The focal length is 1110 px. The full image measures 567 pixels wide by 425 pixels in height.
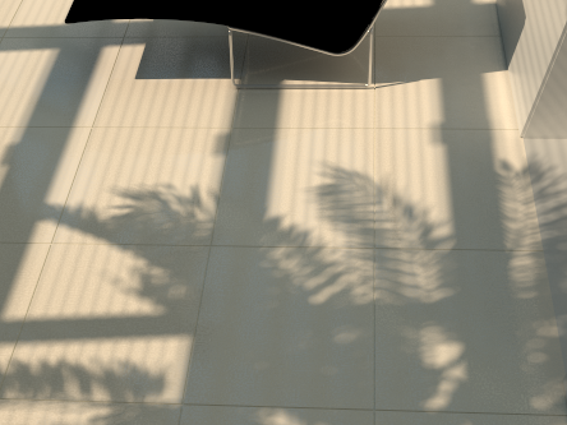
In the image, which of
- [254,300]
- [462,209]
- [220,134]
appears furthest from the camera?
[220,134]

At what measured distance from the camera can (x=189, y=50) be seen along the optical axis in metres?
7.36

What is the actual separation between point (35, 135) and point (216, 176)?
1181 mm

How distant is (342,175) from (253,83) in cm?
115

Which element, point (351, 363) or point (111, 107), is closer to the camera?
point (351, 363)

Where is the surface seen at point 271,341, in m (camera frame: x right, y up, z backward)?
(-0.06, -0.59, -5.03)

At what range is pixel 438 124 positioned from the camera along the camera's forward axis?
6532 mm

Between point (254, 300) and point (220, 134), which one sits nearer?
point (254, 300)

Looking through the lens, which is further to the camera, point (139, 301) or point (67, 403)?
point (139, 301)

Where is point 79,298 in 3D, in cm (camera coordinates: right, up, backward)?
(-98, -41, -532)

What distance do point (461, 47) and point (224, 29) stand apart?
1.55 m

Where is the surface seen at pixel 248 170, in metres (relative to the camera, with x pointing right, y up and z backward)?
(-0.20, 0.22, -6.20)

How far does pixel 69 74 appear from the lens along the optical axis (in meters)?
7.14

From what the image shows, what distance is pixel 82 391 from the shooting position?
4.79m

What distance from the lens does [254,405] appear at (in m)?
4.70

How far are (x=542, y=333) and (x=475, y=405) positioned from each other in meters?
0.57

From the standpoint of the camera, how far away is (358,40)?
671 centimetres

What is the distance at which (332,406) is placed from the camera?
4682mm

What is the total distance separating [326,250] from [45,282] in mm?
1397

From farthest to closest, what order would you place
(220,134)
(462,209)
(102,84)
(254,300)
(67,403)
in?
(102,84) → (220,134) → (462,209) → (254,300) → (67,403)

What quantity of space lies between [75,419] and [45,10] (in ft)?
13.2

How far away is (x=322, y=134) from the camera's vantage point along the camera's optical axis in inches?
255

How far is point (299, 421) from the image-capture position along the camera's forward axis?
4612 mm
